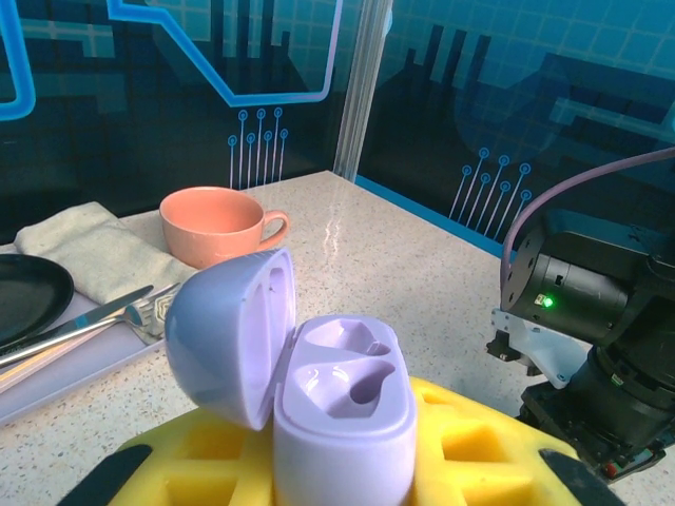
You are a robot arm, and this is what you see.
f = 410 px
By my estimate, point column 572, row 387 is 0.286 m from the camera.
Comparing how far point column 589, row 269 and point column 381, row 182 are from the camera, the farther is point column 381, row 182.
The distance between the camera and point column 311, row 135 comes out to 0.785 m.
From the viewpoint of this photo, point column 612, row 47 is 0.539 m away.
The estimated depth of point column 476, row 491 from the camera is 0.054 m.
